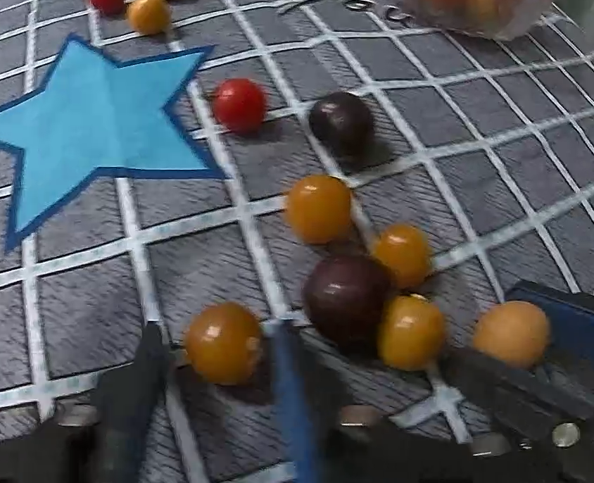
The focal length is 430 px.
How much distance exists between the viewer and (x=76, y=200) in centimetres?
14.6

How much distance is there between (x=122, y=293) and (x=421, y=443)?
10.0cm

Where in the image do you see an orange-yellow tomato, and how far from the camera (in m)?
[223,341], 0.111 m

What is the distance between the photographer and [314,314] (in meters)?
0.12

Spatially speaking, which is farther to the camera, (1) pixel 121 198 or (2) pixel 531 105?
(2) pixel 531 105

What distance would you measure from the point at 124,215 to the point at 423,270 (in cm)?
10.4

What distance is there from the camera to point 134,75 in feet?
0.60

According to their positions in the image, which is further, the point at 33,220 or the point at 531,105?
the point at 531,105

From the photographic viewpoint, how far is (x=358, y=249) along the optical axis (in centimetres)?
14.9

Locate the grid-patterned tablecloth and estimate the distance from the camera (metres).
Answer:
[459,134], 0.184 metres

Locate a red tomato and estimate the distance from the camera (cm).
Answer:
(238, 103), 15.9 cm

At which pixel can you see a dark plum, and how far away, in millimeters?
(347, 299), 120 millimeters

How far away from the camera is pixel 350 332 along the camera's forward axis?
0.398ft

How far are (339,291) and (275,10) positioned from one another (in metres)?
0.17

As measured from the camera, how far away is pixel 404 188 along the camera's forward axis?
0.17 m

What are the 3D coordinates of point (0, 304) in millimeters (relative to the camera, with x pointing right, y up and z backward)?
(-99, -23, -121)

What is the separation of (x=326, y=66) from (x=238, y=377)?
0.492 feet

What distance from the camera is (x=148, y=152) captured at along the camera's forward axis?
161 millimetres

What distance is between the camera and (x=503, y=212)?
16.5 centimetres

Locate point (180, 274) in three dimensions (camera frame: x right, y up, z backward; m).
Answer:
(-0.037, -0.011, -0.137)

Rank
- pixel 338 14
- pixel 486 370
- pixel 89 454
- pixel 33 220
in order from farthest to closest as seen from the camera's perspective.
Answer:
1. pixel 338 14
2. pixel 33 220
3. pixel 486 370
4. pixel 89 454
